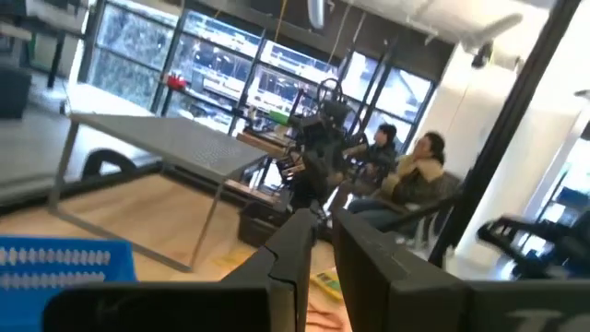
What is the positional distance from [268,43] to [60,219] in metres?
4.04

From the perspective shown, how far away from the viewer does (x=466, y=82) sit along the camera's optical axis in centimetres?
377.1

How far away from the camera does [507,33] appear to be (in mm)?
3328

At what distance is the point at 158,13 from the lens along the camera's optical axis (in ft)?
13.19

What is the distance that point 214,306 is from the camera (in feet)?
0.12

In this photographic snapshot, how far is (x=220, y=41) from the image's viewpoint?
4069 mm

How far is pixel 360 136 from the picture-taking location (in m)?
0.59

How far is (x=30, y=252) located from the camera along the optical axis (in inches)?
11.30

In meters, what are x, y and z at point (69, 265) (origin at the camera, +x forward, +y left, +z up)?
(0.308, 0.237, -0.101)

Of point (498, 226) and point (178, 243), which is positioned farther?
point (498, 226)

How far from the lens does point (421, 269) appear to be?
0.204ft

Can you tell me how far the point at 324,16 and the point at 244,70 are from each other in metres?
1.29

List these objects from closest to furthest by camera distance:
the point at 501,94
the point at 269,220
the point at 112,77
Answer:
1. the point at 269,220
2. the point at 501,94
3. the point at 112,77

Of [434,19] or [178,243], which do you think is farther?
[434,19]

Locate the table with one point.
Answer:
(175, 142)

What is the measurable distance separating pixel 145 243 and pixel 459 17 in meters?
4.03

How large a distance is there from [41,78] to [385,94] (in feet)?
14.47

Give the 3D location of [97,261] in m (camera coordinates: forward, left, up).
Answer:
(0.322, 0.217, -0.101)
